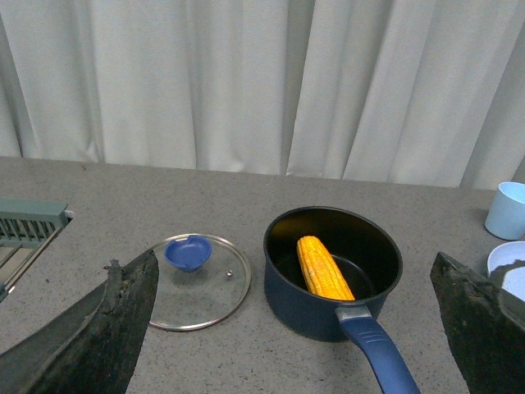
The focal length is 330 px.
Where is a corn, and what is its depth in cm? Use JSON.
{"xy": [325, 281], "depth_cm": 38.9}
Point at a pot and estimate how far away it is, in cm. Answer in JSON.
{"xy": [367, 256], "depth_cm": 46.2}
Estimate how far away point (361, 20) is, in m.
0.56
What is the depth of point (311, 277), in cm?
40.7
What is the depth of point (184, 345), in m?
0.38
